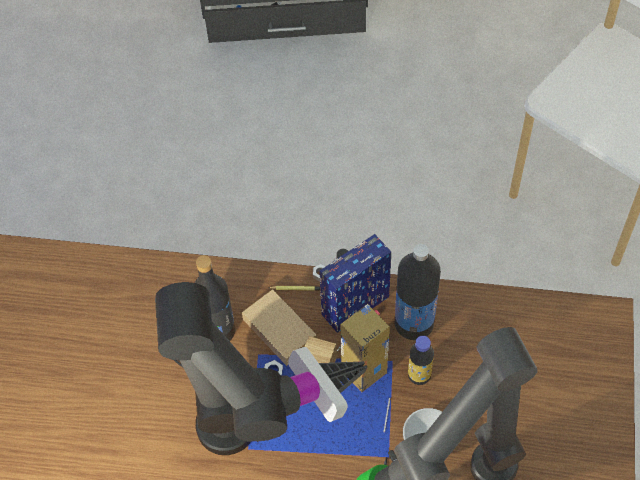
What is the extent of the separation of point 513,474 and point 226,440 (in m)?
0.591

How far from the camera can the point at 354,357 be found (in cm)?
239.2

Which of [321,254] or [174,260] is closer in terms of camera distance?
[174,260]

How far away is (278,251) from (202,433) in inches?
47.69

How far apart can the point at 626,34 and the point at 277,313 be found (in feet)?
4.904

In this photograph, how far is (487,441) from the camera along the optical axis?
225.2 cm

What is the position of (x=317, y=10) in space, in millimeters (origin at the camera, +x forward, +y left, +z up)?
(3894, 8, 769)

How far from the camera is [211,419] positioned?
2.285 meters

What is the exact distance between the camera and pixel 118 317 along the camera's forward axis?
2.607 meters

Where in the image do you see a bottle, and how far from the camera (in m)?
(420, 361), 2.408 m

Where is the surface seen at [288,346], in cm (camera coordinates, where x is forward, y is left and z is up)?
(251.8, 6.8, -23.1)

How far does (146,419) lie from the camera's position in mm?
2477

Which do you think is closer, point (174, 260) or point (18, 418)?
point (18, 418)

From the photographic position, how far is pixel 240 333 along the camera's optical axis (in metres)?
2.579

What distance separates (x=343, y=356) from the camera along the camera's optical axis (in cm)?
245.1

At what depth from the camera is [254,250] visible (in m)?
3.572

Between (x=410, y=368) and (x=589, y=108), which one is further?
(x=589, y=108)

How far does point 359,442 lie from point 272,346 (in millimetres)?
283
